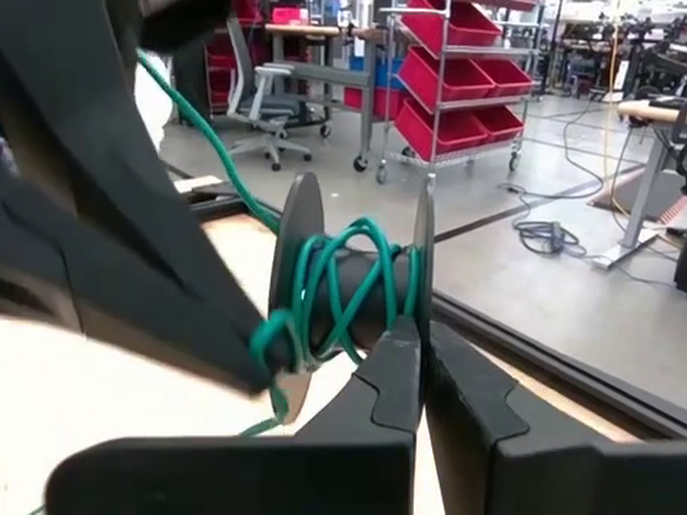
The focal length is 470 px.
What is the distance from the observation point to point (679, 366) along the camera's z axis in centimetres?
153.2

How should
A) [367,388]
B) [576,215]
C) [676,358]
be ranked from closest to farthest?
[367,388] < [676,358] < [576,215]

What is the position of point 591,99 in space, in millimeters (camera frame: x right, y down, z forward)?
(2898, -1850, 5180)

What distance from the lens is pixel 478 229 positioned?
2.613m

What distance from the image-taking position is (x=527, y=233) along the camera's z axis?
100.47 inches

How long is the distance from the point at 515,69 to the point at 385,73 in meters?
0.981

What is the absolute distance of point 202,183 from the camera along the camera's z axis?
745mm

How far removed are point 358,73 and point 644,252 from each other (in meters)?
2.228

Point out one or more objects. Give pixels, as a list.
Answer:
- teal-green cord (332, 293)

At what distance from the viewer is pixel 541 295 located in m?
1.965

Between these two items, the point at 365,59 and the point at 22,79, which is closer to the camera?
the point at 22,79

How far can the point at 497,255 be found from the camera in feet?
7.577

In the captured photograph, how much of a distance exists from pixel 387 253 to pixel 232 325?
0.141 ft

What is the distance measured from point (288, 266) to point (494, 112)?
370.3 cm

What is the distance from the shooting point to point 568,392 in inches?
13.08

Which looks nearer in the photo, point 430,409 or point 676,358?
point 430,409

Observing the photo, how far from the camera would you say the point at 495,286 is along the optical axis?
202.6 cm

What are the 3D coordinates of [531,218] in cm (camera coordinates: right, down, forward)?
(116.9, -24.5, 279.3)
